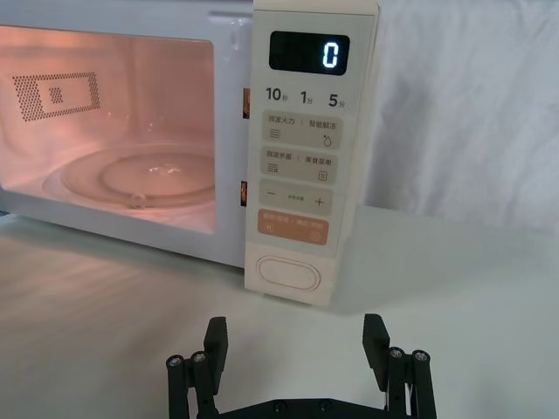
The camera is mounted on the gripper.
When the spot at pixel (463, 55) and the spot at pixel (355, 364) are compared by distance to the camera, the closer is the spot at pixel (355, 364).
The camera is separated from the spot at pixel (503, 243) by 47 centimeters.
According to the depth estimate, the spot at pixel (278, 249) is 29 centimeters from the camera.
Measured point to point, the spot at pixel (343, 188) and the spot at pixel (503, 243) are 34 centimeters apart.
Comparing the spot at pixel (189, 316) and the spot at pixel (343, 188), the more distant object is the spot at pixel (189, 316).
